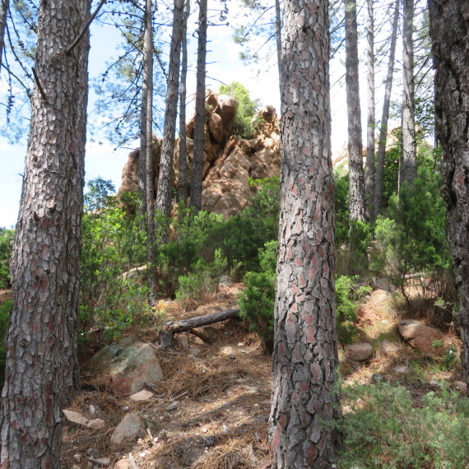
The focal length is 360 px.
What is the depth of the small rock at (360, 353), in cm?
420.3
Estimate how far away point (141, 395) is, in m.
3.734
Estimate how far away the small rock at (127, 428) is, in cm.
309.4
